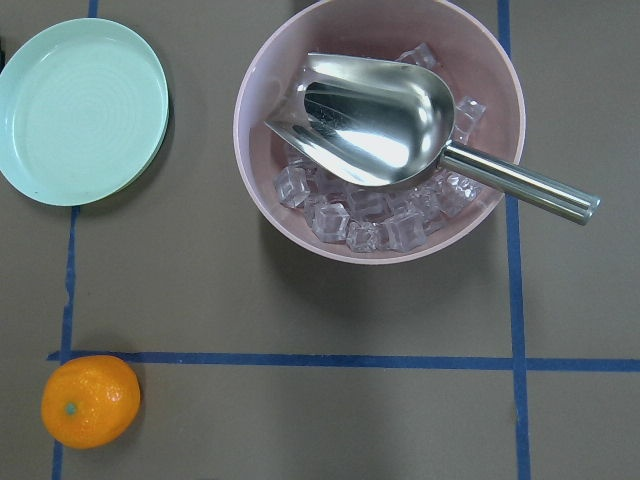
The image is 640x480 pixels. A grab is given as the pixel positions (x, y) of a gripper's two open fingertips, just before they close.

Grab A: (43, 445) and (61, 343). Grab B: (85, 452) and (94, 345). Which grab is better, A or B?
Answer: B

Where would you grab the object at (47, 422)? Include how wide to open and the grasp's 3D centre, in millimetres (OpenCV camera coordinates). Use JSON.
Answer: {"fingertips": [[84, 347], [111, 450]], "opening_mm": 90, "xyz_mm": [-191, 136, 394]}

